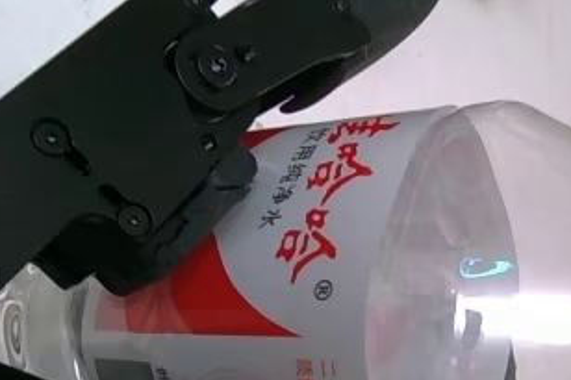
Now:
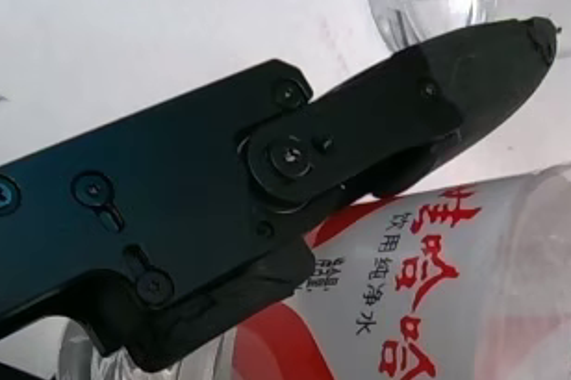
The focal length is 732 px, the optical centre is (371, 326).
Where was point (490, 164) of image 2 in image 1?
hidden
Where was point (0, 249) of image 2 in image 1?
on the gripper
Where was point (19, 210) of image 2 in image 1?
on the gripper
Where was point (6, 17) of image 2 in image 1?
out of view
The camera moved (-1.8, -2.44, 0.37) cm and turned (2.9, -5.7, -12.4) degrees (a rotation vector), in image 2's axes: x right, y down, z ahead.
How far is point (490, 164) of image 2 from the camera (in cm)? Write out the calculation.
Match in image 1: hidden, so can't triangulate
Estimated depth ~ 28.3 cm
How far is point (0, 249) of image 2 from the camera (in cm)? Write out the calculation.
Match in image 1: it moves with the camera, so can't triangulate
Estimated depth ~ 6.6 cm
